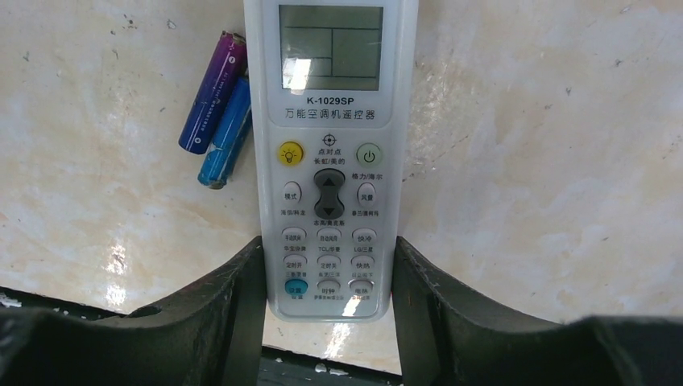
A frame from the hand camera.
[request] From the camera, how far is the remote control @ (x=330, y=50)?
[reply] ~10.0 cm
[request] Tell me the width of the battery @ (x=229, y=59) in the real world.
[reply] ~1.0 cm
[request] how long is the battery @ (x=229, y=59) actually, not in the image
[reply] ~4.3 cm
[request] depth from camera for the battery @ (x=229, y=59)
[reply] ~11.3 cm
